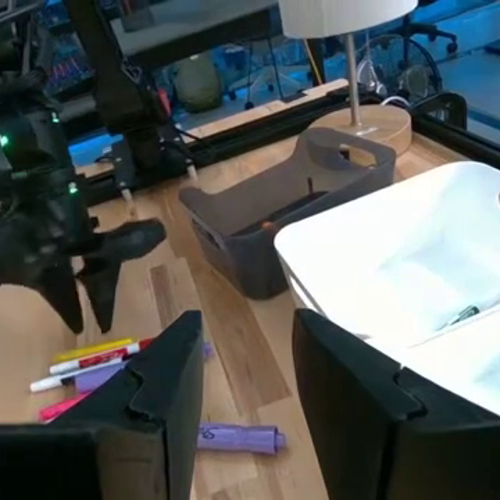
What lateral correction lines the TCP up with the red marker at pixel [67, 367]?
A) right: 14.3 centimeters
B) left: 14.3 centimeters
B

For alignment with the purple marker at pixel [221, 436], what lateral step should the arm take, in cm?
Left: 0.3 centimeters.

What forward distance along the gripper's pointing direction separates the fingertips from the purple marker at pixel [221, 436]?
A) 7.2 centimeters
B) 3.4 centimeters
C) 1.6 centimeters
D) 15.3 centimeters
D

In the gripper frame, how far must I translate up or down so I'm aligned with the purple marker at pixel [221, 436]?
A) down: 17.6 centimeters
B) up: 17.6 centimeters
A

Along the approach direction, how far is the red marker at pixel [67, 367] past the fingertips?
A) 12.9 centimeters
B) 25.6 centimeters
B

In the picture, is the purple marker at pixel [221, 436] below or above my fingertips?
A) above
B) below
B

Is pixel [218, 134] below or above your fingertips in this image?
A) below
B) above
B

